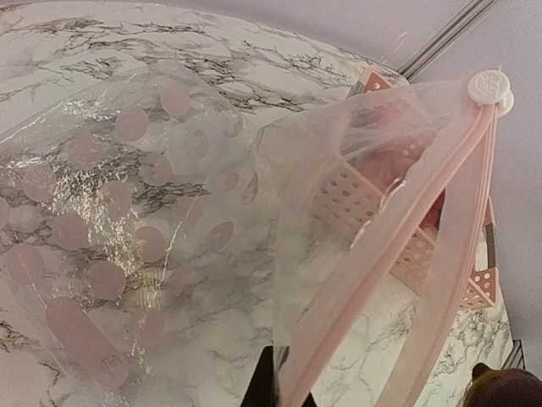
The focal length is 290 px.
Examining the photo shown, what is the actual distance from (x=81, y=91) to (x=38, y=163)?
8.9 centimetres

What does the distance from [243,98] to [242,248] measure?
7.09 inches

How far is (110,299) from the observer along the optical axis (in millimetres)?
175

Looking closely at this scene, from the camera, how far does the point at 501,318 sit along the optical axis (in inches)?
16.74

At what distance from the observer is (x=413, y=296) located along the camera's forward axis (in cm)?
31.8

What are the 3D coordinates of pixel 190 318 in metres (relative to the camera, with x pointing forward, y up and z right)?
(0.197, -0.082, -0.064)

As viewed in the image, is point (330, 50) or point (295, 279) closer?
point (295, 279)

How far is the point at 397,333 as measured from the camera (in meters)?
0.283

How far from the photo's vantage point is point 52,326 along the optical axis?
145 millimetres

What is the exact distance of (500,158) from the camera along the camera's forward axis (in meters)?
0.482

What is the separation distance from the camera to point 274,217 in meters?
0.270

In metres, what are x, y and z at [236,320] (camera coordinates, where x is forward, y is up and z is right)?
(0.213, -0.088, -0.031)

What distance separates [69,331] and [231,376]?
0.409ft

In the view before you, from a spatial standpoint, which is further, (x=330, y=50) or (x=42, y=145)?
(x=330, y=50)

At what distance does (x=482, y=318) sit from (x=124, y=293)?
52.8 centimetres

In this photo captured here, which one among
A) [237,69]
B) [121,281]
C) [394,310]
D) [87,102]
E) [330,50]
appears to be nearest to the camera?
[121,281]

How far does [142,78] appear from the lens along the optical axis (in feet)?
0.865
